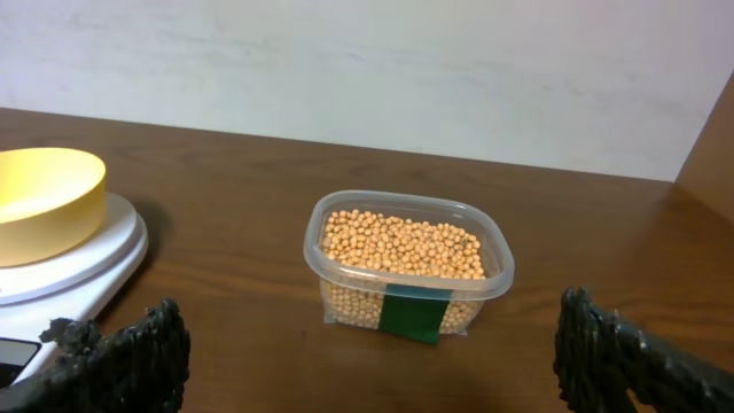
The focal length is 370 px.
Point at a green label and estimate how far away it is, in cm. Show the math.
Position in the image: (411, 317)
Edges: (383, 302), (442, 317)
Apparent size = sqrt((442 - 383)^2 + (317 - 302)^2) = 61 px
Real size: about 4.6 cm
Distance = focal length * real size / apparent size = 370 * 4.6 / 61 = 27.9 cm
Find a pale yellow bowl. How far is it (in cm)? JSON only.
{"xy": [52, 177], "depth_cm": 32.3}
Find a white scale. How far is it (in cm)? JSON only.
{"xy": [64, 286], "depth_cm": 26.5}
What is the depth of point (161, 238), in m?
0.370
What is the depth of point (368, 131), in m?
0.607
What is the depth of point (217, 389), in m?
0.246
